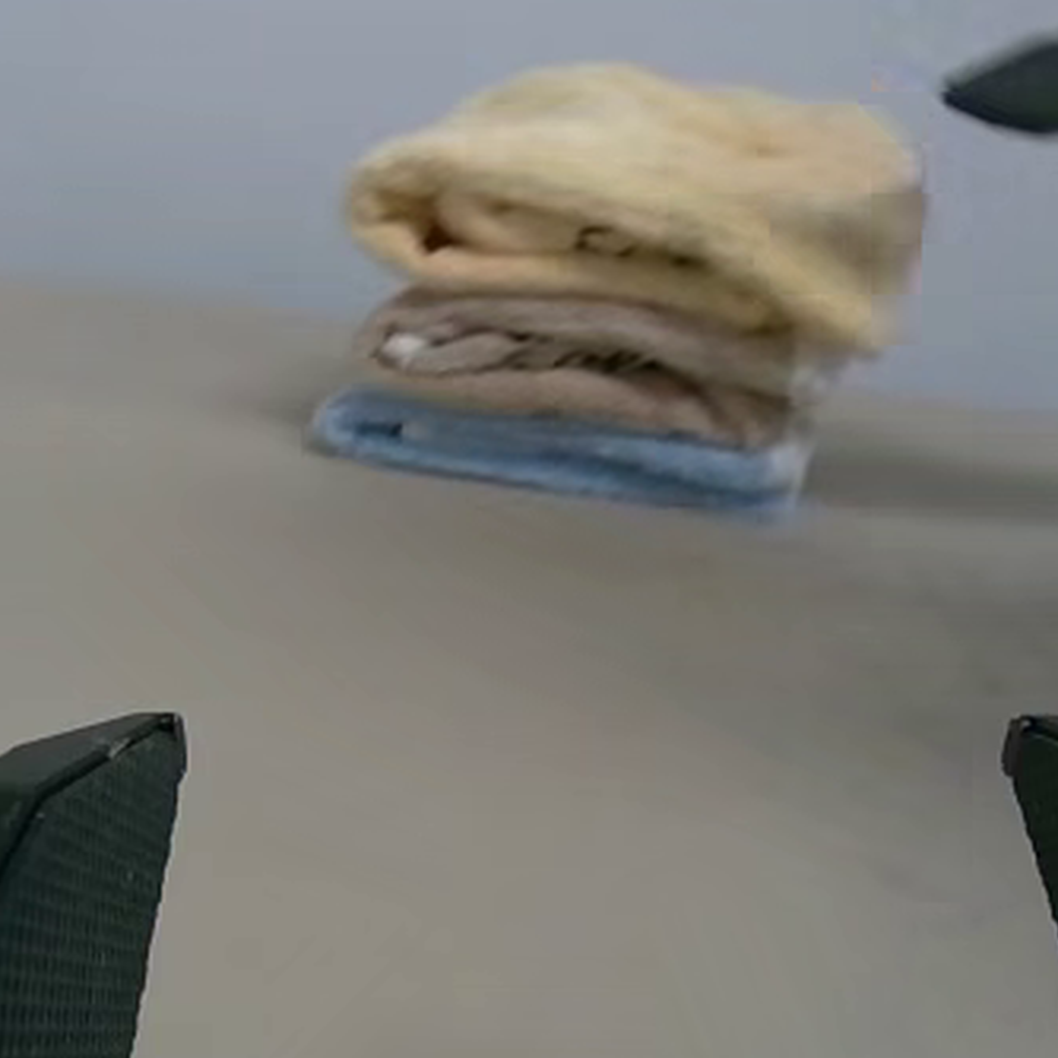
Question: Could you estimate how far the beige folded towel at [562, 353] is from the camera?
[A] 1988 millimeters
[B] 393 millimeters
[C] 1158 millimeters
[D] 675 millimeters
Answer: [B]

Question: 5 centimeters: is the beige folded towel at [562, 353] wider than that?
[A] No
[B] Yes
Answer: [A]

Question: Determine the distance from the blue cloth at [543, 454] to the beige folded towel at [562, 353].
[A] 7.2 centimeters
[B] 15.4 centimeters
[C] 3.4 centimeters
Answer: [C]

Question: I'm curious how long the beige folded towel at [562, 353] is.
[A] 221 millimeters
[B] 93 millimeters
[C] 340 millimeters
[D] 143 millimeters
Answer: [D]

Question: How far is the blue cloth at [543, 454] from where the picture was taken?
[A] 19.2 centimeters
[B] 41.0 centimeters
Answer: [B]

